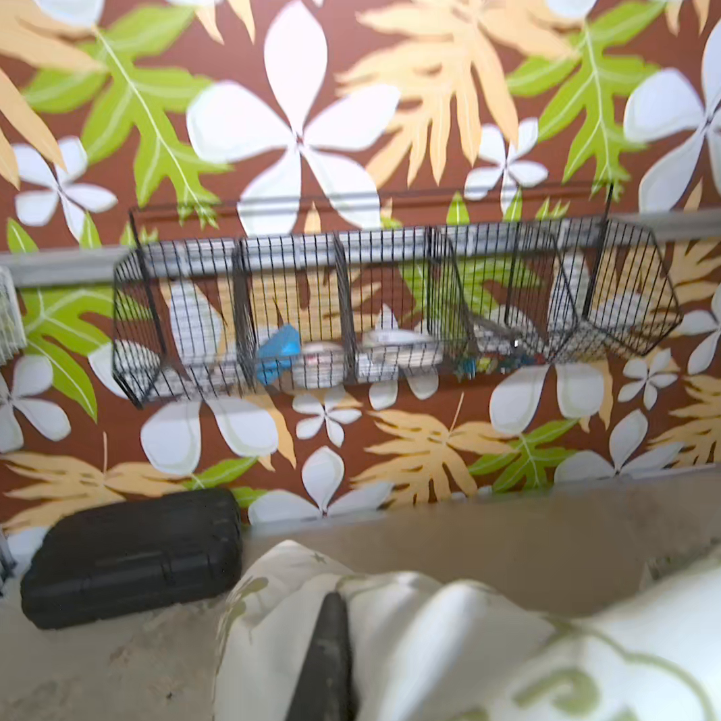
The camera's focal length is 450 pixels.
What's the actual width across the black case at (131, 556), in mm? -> 140
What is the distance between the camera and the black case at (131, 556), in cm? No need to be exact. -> 55
